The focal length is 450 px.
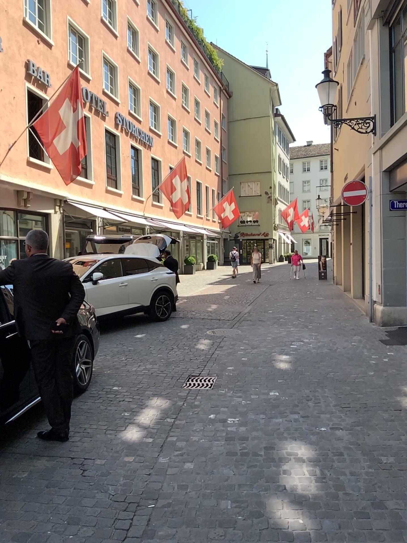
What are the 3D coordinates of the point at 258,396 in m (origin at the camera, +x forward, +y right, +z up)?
(4.97, 0.60, -1.39)

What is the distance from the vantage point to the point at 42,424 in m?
4.26

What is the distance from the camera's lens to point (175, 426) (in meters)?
4.22

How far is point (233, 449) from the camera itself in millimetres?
3678

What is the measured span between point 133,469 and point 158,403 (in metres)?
1.49

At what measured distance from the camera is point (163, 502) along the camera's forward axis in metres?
2.92

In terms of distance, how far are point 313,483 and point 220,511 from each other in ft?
2.27

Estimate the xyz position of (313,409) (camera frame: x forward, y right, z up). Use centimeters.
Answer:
(447, 108, -138)

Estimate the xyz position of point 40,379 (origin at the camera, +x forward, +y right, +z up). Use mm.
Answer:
(3977, -1441, -964)

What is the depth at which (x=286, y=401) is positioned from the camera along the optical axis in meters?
4.77

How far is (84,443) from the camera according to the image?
3846mm

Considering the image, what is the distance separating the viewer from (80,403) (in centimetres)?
489

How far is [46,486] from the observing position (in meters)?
3.14

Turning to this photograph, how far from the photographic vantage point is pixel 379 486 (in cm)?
300
